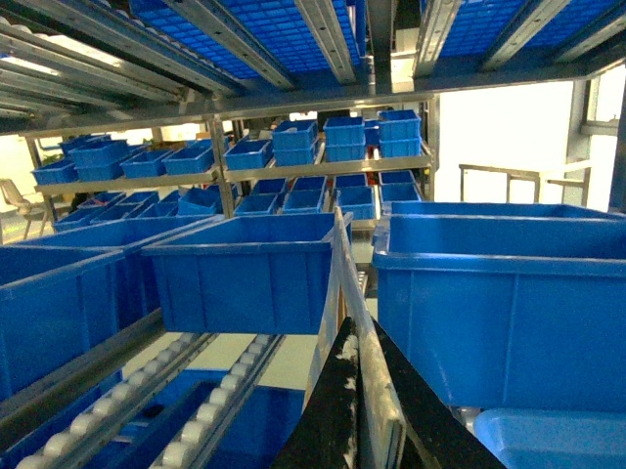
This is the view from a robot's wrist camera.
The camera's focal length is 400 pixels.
Let me know whether the point at column 50, row 416 is farther from the camera than 0.2 m. (yes/no)
yes

What distance separates the point at column 438, row 350 from the camera? Reply in plain English.
Maybe 0.402 m.

Roughly how much farther back than the point at column 393, row 413 is the point at column 180, row 52? Reply in plain English.
Approximately 0.925 m.

The point at column 362, row 340 — depth? Reply in plain English.
I'd say 0.090 m.

Please report the distance between the lens and the point at column 28, row 50. Reply in plain English.
Close to 0.680 m.

Depth of the point at column 279, row 319 from the viewer? Reply in plain English.
Roughly 0.679 m from the viewpoint.

How far is the point at column 180, row 52 to the point at column 28, row 50? Reply in plain English.
That's roughly 0.379 m.

